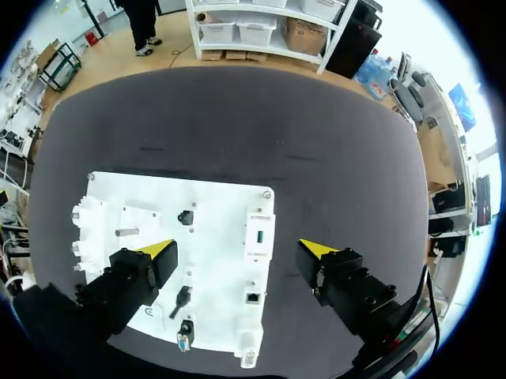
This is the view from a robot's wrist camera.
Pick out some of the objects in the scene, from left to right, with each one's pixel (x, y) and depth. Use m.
1. black connector plug: [183, 297]; 0.140 m
2. brown cardboard box: [206, 55]; 1.068 m
3. white plastic board: [223, 233]; 0.189 m
4. brown cardboard box: [229, 54]; 1.074 m
5. brown cardboard box: [260, 57]; 1.058 m
6. white metal shelf: [277, 46]; 0.970 m

